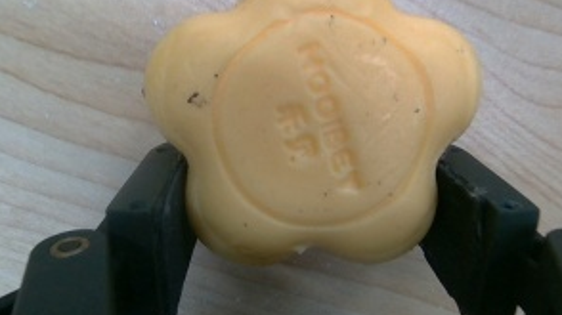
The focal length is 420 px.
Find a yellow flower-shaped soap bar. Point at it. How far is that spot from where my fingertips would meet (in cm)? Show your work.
Where the fingertips would meet: pixel (313, 180), depth ≈ 11.2 cm
Yellow flower-shaped soap bar: pixel (310, 107), depth ≈ 6.5 cm
Ahead = object depth − fingertip depth = 6.5 − 11.2 = -4.7 cm
Right of the fingertips ≈ -0.4 cm
Down from the fingertips ≈ -1.4 cm
Distance = √(ahead² + right² + down²) = √((-4.7)² + (-0.4)² + (-1.4)²) = 4.9 cm
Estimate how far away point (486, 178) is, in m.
0.077
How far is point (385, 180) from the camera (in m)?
0.069
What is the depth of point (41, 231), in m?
0.112
